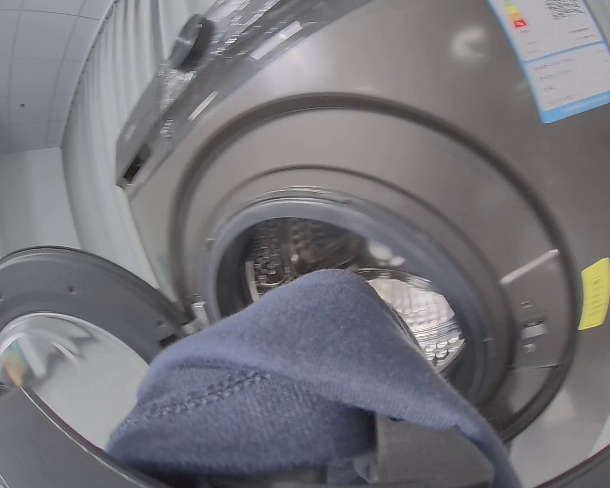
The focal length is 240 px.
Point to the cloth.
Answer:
(298, 392)

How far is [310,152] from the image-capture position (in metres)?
0.171

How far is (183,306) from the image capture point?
0.353m

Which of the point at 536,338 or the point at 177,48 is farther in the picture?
the point at 177,48

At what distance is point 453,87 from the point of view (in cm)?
9.9

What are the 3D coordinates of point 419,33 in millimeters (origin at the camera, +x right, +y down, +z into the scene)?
(64, -123, 95)

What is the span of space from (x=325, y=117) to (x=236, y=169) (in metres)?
0.103

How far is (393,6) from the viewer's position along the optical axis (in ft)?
0.309

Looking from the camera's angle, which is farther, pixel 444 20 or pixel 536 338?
pixel 536 338

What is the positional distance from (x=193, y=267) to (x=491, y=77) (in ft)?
1.190

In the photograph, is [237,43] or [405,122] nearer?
[405,122]

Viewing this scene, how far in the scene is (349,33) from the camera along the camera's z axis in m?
0.115

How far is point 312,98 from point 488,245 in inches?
6.20

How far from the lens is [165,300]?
1.054ft

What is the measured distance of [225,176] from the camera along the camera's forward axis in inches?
8.90

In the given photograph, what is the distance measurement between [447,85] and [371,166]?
0.233 feet

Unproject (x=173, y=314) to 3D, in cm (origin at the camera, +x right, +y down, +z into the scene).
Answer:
(-18.6, 10.2, 32.0)

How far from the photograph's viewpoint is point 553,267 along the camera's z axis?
0.104 metres
